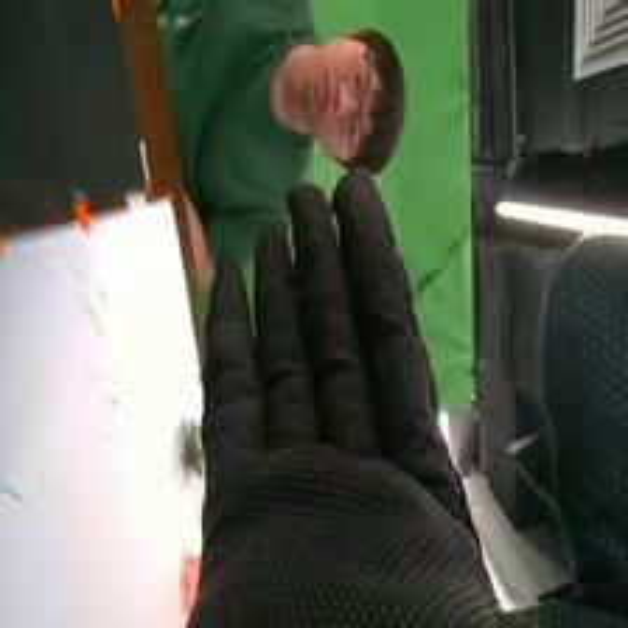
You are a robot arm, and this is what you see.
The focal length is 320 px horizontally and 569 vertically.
The camera is separated from pixel (4,287) by 0.176 metres.
The camera is separated from pixel (57,511) by 0.194 metres.
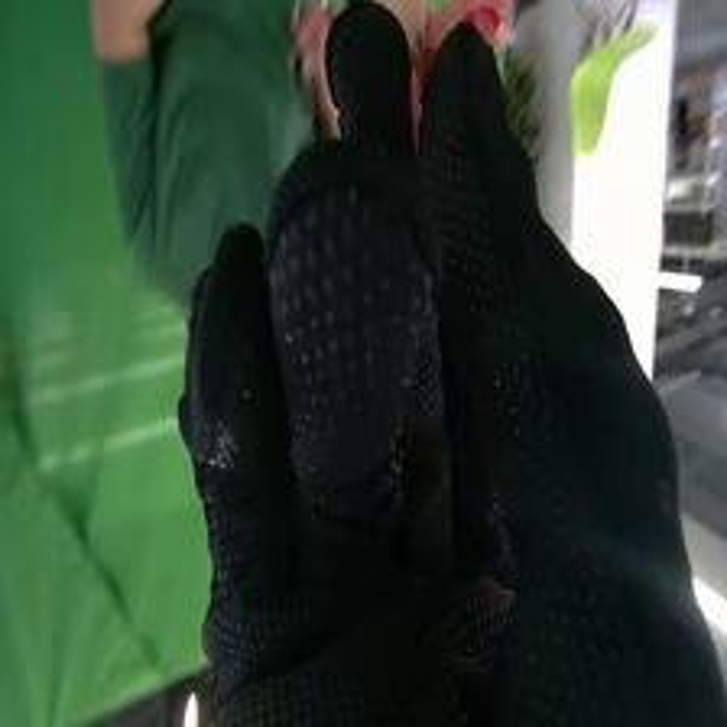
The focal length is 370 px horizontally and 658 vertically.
The camera is separated from pixel (232,206) by 0.700 metres.
The camera is separated from pixel (69,215) by 1.004 metres.
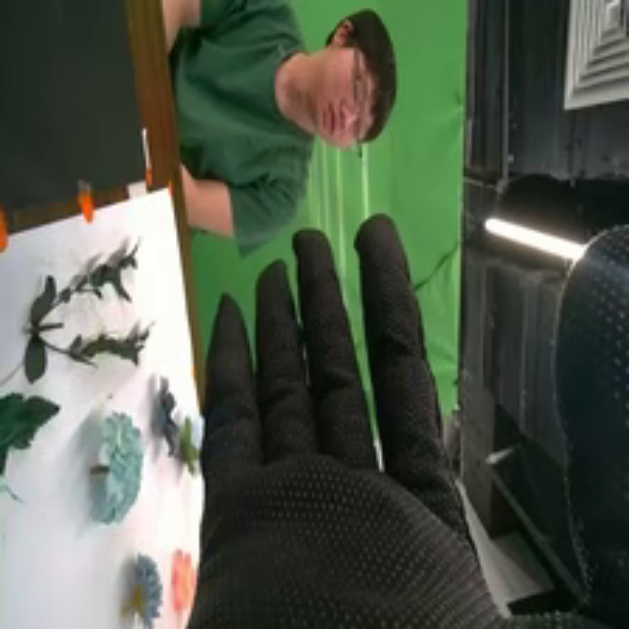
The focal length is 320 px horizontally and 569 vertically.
The camera is separated from pixel (464,439) by 3.589 metres.
The camera is separated from pixel (523,141) by 2.539 metres.
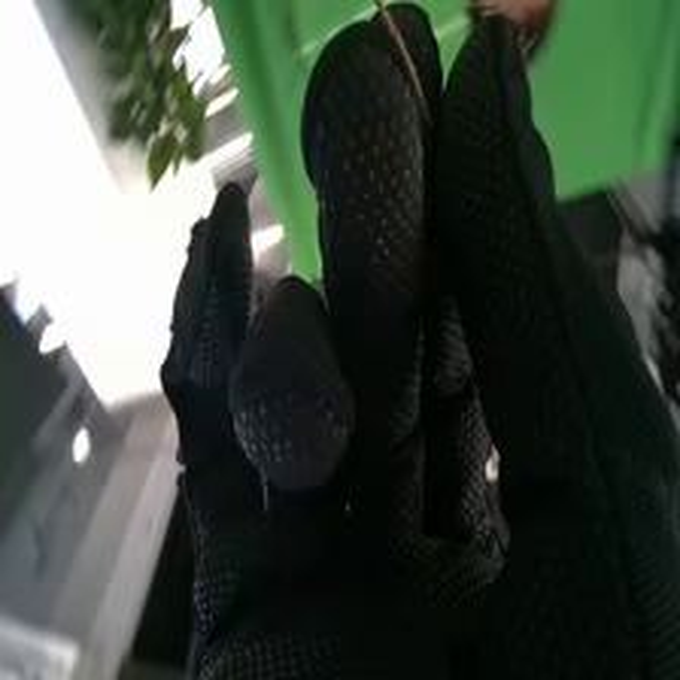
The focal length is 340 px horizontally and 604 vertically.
The camera is separated from pixel (113,226) by 2.582 metres.
The camera is separated from pixel (86,50) by 2.310 metres.
